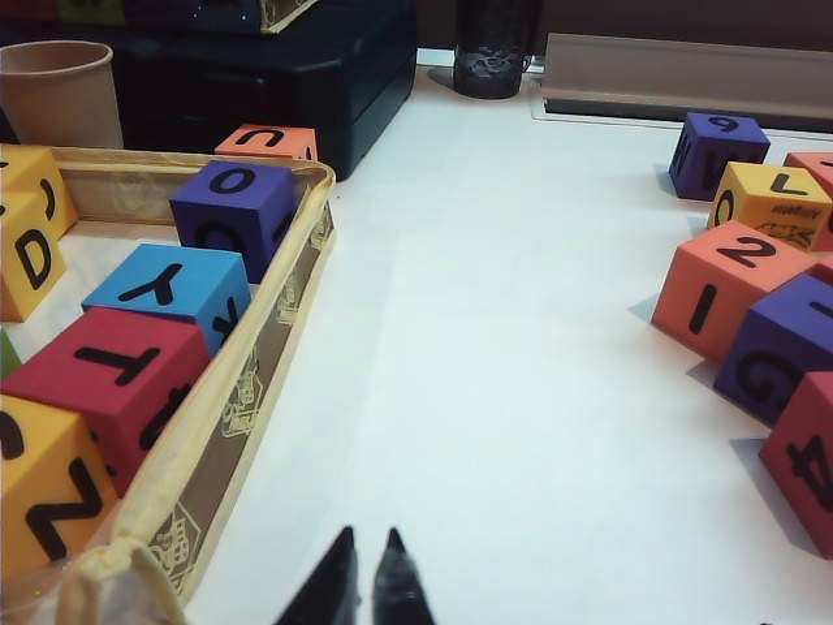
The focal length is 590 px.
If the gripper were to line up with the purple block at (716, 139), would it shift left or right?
Right.

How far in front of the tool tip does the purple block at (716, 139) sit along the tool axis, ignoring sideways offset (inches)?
14.7in.

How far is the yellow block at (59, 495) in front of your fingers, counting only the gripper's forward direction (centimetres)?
7.8cm.

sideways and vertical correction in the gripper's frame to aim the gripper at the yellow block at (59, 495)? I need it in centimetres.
Left by 11.4cm, down by 6.9cm.

